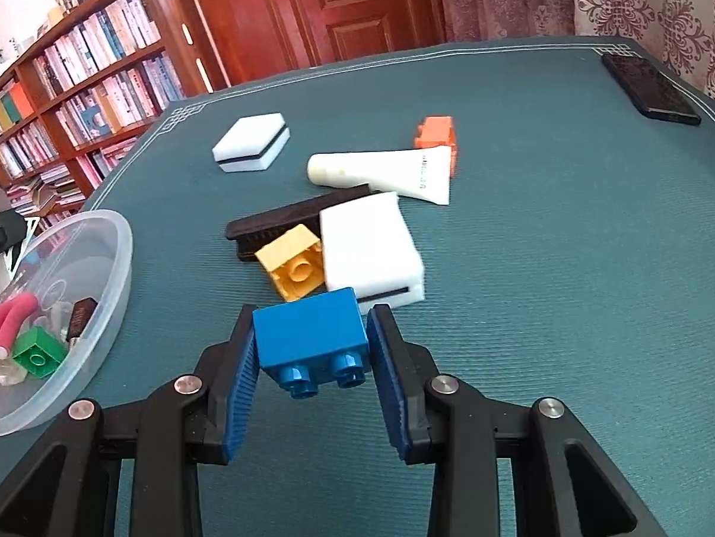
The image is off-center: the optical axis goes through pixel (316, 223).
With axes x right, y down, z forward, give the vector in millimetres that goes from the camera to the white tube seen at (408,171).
[62, -32, 227]
